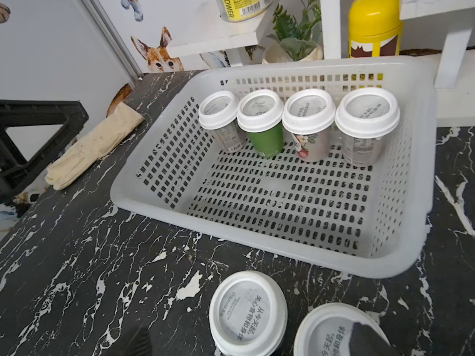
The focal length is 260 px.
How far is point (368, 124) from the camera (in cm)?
29.4
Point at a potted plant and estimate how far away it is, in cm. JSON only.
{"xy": [296, 36], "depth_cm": 42.4}
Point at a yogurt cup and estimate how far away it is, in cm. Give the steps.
Location: (247, 302)
Edges: (210, 302), (285, 328)
Apparent size = √((285 − 210)² + (328 − 302)²) = 79 px
True size ≈ 6.9 cm
Distance from the camera = focal length × true size ÷ apparent size = 260 × 6.9 ÷ 79 = 22.7 cm
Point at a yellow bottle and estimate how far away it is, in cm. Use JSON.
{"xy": [375, 25], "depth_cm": 34.9}
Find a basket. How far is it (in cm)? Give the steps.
Location: (329, 214)
Edges: (131, 154), (433, 169)
Apparent size = √((433 − 131)² + (169 − 154)²) = 302 px
True size ≈ 35.8 cm
Distance from the camera = focal length × true size ÷ apparent size = 260 × 35.8 ÷ 302 = 30.8 cm
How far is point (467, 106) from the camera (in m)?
0.35
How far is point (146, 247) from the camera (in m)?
0.40
